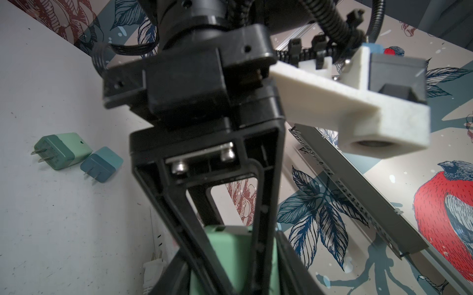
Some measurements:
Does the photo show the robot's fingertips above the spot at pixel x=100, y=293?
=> yes
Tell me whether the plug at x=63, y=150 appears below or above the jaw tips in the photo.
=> above
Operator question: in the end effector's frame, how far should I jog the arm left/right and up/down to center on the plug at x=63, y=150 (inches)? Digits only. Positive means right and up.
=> -9.3, -0.8
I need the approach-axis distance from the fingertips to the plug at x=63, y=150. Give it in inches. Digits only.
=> 5.6
